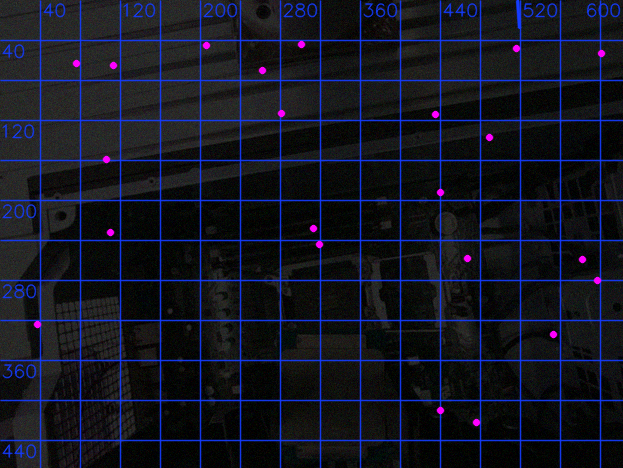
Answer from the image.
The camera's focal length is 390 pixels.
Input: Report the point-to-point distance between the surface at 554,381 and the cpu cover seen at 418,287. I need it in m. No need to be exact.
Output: 0.15
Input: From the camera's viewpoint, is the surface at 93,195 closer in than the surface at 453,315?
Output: yes
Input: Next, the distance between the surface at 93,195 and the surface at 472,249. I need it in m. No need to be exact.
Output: 0.29
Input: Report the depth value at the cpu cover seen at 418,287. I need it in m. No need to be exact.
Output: 0.34
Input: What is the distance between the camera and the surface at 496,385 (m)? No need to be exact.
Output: 0.33
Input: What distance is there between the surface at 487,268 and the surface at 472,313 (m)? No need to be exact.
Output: 0.05
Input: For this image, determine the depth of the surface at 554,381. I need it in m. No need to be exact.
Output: 0.34
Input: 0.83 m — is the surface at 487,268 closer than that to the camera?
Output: yes
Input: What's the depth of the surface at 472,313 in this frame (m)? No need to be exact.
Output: 0.33
